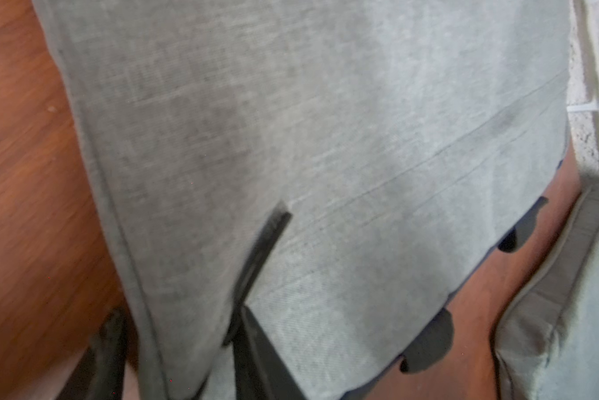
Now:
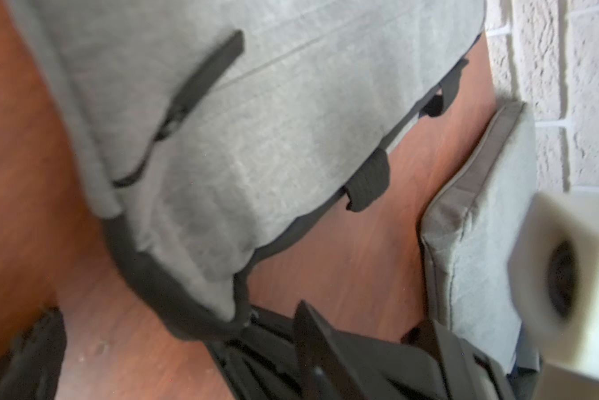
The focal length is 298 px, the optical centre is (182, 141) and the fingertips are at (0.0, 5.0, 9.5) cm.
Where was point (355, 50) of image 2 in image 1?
[422, 214]
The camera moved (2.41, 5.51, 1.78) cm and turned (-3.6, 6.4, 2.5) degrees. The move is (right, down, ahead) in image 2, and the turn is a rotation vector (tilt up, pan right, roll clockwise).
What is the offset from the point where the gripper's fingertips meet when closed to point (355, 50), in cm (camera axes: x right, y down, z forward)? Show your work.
Match in image 1: (422, 214)
Lens distortion: small, but non-square pixels can throw off triangulation
Estimated depth ≈ 15.1 cm
Right of the camera ≈ 8.8 cm
Down from the camera ≈ -4.3 cm
Offset = (right, down, depth) - fingertips = (8.8, -4.3, 15.1) - (0.0, 5.0, 9.5) = (8.8, -9.3, 5.6) cm
If I closed now, would that point be between the fingertips? no
